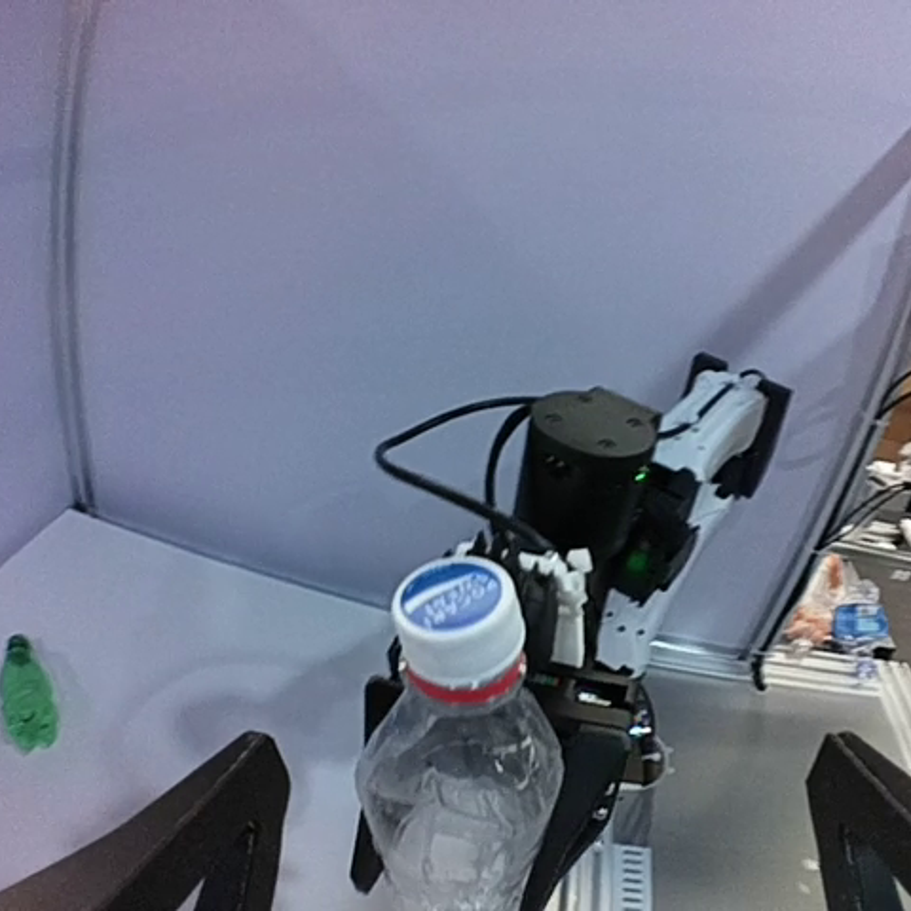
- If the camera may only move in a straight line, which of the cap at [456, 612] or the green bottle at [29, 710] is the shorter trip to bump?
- the cap
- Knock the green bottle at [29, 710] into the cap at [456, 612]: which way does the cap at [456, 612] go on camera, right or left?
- right
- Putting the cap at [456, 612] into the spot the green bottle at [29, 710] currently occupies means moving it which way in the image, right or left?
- left
